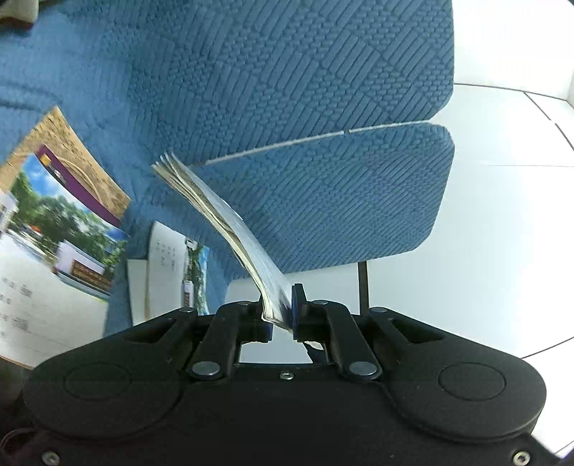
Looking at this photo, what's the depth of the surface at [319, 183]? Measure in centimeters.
approximately 44.9 cm
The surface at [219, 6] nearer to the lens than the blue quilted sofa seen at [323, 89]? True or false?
true
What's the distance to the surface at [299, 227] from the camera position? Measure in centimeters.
approximately 54.4 cm
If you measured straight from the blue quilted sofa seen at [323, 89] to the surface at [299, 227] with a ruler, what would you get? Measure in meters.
approximately 0.280 m
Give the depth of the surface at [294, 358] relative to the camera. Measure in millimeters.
approximately 649 mm
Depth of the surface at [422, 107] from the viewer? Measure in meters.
approximately 0.364 m
